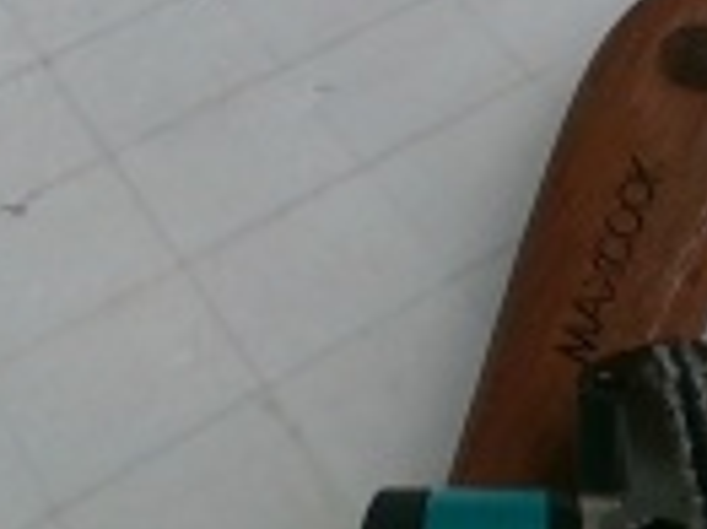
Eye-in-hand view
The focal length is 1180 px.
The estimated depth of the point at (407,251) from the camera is 13 cm.
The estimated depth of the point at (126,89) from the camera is 15 cm.
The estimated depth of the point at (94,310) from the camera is 13 cm.
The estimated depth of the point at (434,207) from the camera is 13 cm.
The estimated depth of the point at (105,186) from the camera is 14 cm.
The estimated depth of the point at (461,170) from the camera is 14 cm.
